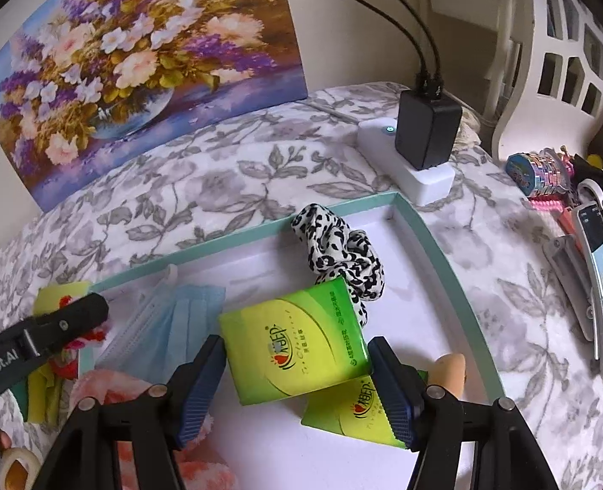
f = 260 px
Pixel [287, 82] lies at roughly 14 inches from the camera.
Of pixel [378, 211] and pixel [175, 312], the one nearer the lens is pixel [175, 312].
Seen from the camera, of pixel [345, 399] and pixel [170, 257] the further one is pixel [170, 257].
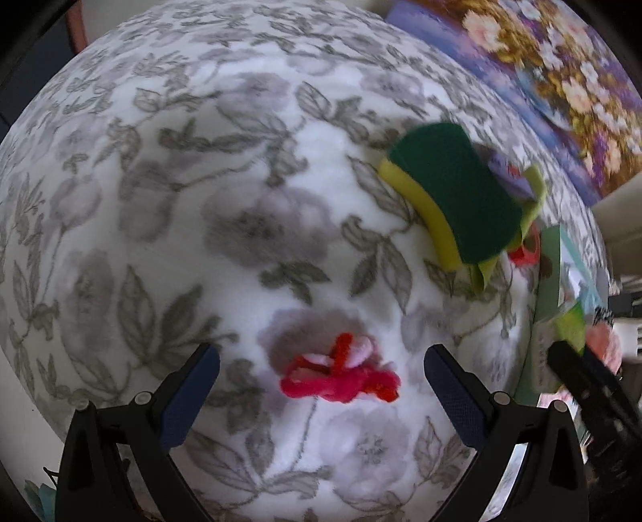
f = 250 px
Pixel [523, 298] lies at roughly 7 inches from the camera.
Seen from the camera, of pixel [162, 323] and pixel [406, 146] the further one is pixel [406, 146].
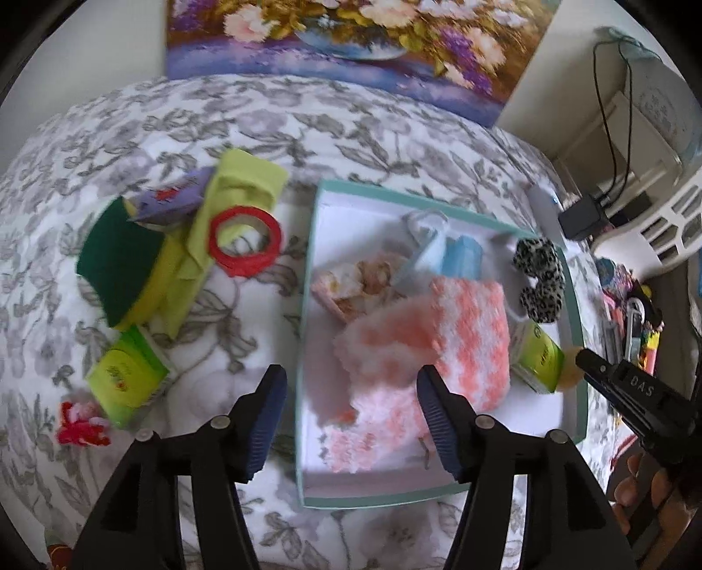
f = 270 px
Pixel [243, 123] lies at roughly 10 inches from the camera.
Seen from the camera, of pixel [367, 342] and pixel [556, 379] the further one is pixel [556, 379].
